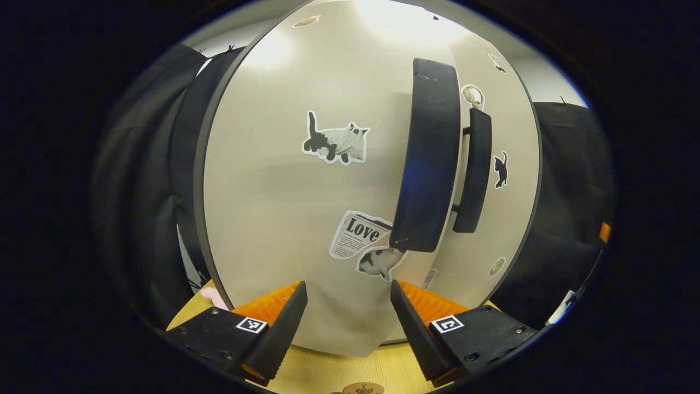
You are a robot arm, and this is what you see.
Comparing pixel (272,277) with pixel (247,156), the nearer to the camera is pixel (247,156).
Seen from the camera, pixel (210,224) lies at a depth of fourteen centimetres.
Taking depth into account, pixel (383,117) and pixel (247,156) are twelve centimetres apart.
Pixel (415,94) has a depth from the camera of eight centimetres.
